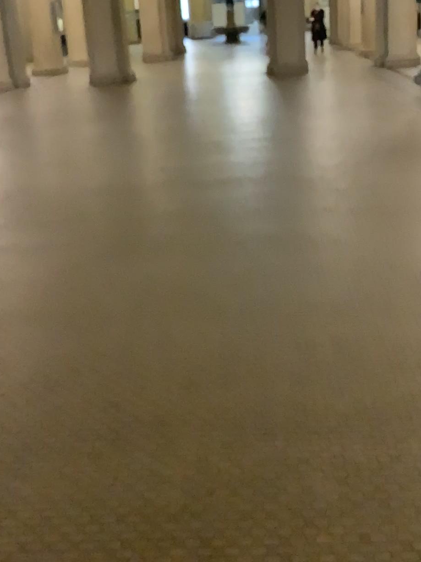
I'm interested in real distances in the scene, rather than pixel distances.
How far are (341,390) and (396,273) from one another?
1.37 meters

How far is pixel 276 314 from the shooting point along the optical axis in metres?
3.82

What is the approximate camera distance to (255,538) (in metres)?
2.26

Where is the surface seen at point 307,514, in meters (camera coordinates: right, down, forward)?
(0.30, 0.72, 2.35)

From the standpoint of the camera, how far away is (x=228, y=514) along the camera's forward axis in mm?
2376

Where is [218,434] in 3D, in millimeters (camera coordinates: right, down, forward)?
(31, 569, 2816)

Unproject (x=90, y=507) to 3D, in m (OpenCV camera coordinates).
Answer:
(-0.38, 0.72, 2.47)

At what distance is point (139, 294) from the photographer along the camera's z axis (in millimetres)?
4206

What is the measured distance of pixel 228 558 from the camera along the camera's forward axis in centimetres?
220

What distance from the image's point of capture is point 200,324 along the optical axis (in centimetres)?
377

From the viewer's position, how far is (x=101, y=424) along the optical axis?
2951 millimetres

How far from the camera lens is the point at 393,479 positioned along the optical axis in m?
2.47

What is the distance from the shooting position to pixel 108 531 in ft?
7.71
